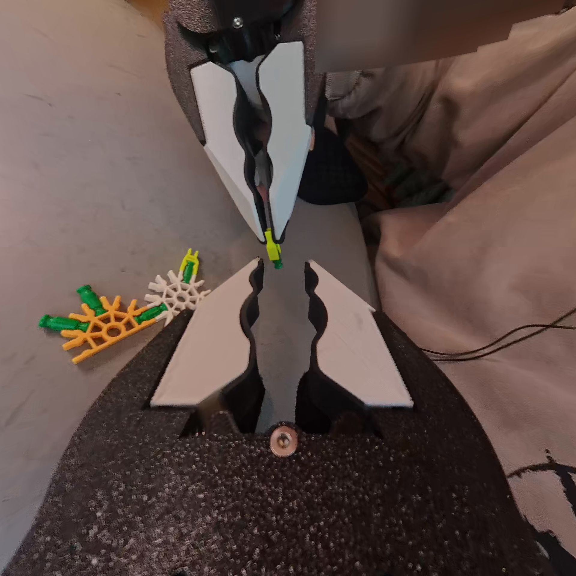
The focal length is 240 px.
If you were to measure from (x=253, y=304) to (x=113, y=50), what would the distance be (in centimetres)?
27.2

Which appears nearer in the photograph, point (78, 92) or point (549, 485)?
point (549, 485)

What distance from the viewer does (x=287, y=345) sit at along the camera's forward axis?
184 mm

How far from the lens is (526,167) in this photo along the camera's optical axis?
8.22 inches

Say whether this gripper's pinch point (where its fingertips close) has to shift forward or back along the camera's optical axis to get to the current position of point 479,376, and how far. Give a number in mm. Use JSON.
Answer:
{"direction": "forward", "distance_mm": 36}

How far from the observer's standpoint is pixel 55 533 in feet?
0.140

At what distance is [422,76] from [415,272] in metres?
0.218

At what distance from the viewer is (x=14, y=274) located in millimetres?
113

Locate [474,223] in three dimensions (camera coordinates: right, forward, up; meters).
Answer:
(0.172, 0.222, 0.059)

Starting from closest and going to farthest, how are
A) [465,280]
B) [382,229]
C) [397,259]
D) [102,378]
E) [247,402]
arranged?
[247,402]
[102,378]
[465,280]
[397,259]
[382,229]

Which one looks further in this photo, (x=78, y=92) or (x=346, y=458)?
(x=78, y=92)

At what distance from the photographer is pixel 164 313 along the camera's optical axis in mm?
138

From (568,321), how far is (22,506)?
0.993 feet

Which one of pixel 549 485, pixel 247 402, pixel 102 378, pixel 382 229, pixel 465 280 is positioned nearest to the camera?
pixel 247 402

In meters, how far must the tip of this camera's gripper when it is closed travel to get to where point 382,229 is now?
0.227

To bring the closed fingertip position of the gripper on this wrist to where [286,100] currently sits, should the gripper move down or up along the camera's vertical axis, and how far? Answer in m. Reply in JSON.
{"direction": "up", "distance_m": 0.088}

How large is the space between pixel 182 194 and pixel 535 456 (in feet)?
0.994

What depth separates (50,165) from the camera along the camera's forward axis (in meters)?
0.141

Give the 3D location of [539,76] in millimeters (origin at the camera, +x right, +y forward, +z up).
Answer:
(233, 224, 195)

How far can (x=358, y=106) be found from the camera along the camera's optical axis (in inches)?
10.64

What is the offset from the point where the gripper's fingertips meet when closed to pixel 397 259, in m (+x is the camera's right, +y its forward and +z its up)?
(0.124, 0.120, 0.017)

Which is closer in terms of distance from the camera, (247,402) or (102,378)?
(247,402)

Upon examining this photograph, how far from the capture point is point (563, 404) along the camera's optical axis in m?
0.155

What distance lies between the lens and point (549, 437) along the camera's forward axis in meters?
0.154

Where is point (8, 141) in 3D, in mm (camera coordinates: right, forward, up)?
(-155, 134, 81)

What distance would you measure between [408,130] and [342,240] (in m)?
0.178
